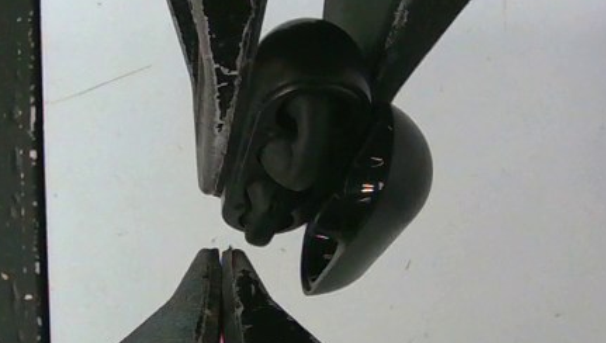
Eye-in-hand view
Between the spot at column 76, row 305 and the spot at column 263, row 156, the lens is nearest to the spot at column 263, row 156.
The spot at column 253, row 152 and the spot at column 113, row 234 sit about 29.2cm from each other.
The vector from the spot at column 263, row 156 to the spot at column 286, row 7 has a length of 29.9cm.
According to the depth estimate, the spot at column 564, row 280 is 43.0cm from the camera.
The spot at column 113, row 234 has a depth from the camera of 39.3cm.
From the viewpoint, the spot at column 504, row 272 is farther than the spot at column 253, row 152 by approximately 29.5cm.
